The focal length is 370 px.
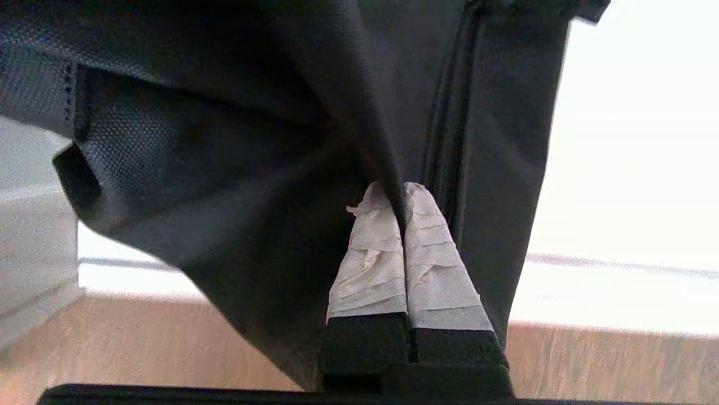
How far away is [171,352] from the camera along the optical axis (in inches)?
16.22

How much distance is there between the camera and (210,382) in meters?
0.426

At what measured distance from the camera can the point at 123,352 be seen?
1.328 feet

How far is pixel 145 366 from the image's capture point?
409 mm

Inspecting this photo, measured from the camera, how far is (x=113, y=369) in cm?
40.6

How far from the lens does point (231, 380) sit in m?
0.431

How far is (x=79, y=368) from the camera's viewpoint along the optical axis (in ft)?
1.304

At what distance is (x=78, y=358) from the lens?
394mm
